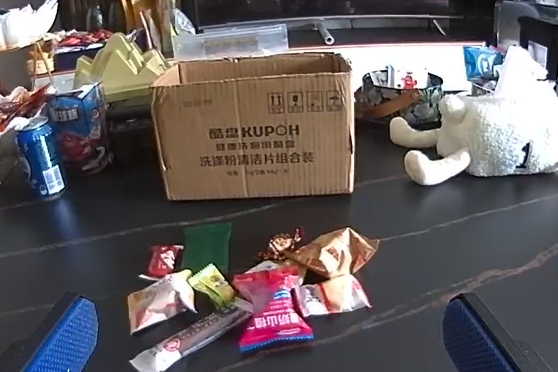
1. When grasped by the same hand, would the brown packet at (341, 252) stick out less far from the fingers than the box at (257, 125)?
yes
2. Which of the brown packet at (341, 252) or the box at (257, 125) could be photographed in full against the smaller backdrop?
the brown packet
